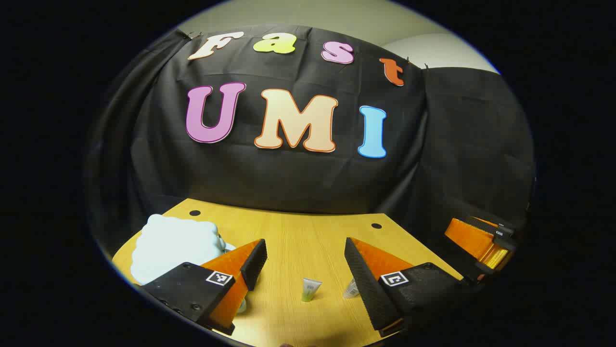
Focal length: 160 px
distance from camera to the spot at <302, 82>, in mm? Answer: 576 mm
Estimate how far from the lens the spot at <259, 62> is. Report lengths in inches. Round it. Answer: 20 in
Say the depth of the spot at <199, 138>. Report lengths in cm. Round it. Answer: 58 cm
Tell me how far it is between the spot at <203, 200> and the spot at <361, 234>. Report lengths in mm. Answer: 804 mm
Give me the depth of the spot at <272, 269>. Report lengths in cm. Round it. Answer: 36 cm
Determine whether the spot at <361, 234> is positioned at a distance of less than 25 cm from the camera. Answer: no
